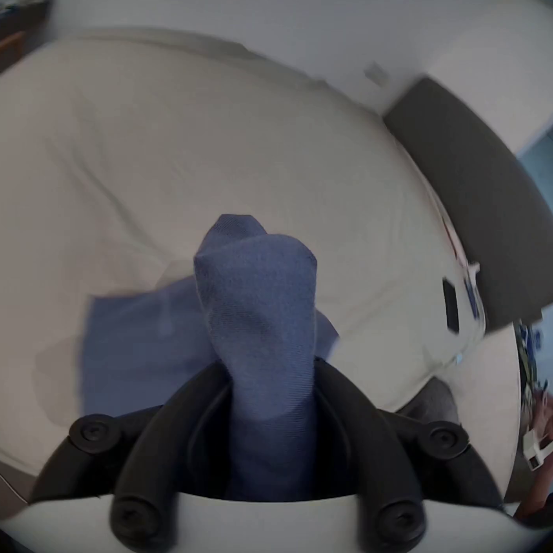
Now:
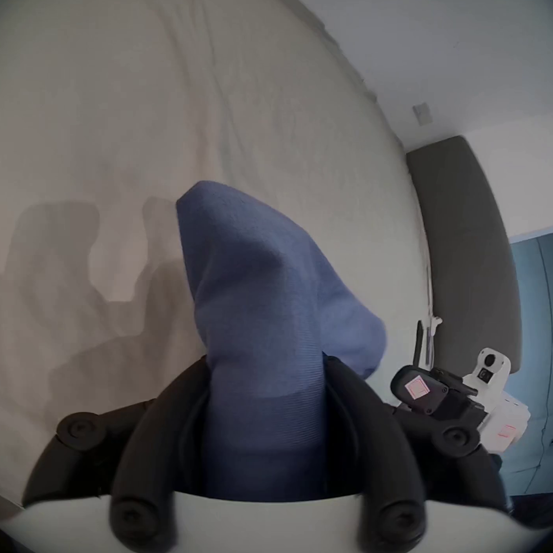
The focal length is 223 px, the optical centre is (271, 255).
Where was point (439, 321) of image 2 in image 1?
[477, 267]
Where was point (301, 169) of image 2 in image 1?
[187, 212]
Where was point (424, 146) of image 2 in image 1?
[392, 100]
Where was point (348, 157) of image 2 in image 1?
[261, 164]
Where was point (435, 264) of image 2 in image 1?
[450, 212]
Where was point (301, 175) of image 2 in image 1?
[187, 218]
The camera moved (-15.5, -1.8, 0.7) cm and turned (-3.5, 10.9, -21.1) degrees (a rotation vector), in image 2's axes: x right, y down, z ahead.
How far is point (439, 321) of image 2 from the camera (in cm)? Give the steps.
Same point in image 1: (477, 267)
Lens distortion: too large to triangulate
Depth ≈ 85.2 cm
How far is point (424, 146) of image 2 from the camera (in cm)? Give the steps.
Same point in image 1: (392, 100)
Lens distortion: too large to triangulate
Depth ≈ 123.6 cm
